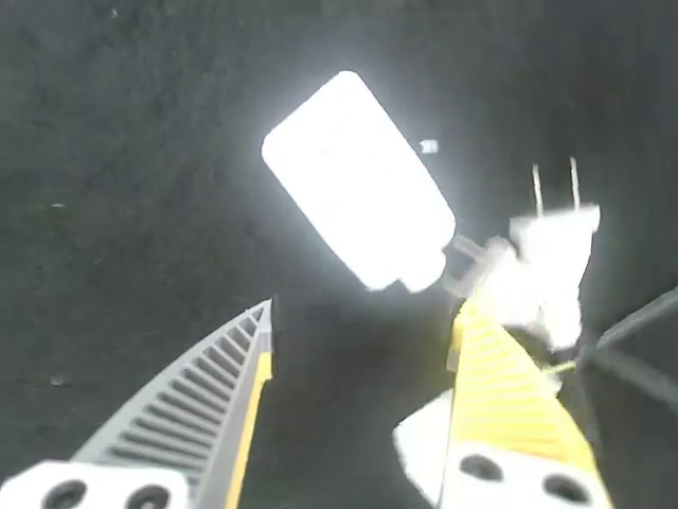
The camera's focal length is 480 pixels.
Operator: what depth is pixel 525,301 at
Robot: ~14.6 centimetres
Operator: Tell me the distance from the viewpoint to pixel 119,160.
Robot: ~13.7 centimetres
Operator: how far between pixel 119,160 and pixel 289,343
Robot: ~7.5 centimetres
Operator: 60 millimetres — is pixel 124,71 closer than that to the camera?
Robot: no
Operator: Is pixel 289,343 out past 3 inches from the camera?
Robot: yes
